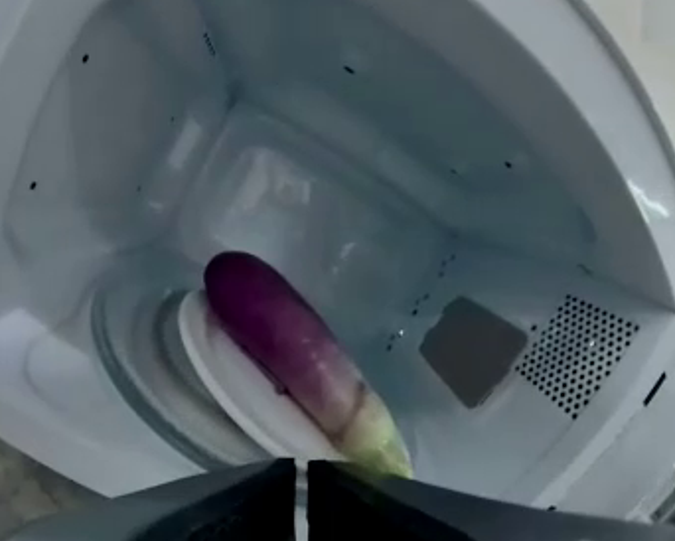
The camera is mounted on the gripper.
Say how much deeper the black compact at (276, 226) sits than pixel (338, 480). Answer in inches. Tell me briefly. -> I can't spot any black compact.
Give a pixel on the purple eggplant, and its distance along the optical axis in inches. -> (283, 336), 5.7 inches
